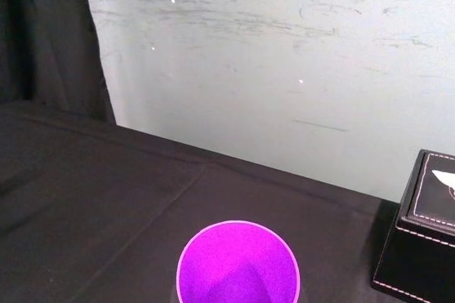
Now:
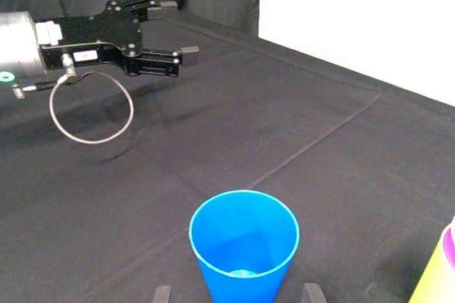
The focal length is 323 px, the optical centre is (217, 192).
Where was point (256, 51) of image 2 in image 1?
[98, 137]
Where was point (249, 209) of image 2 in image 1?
out of view
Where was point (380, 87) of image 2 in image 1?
[206, 158]
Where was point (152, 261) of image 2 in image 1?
out of view
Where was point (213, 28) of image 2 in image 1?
[58, 118]
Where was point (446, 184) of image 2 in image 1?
hidden
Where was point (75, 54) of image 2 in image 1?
out of view
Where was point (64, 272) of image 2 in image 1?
out of view
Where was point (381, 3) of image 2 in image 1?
[210, 75]
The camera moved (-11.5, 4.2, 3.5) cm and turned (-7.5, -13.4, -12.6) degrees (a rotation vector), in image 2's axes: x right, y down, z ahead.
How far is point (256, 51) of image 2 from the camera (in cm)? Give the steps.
In image 1: (98, 137)
Lens distortion: small
Without the rotation = (98, 137) rotated by (7.5, 13.4, 12.6) degrees = (194, 80)
Disparity in x = 194 - 256 = -62 px
Pixels from centre = 194 - 217 = -23 px
Depth = (focal length * move right - pixels from centre * move ahead) / disparity = (323 * (-11.5) - (-23) * 3.5) / (-62) = (-3714.5 - (-80.5)) / (-62) = -3634 / (-62) = 58.6 cm
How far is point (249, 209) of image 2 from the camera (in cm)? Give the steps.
In image 1: out of view, so can't triangulate
Depth ≈ 21.7 cm
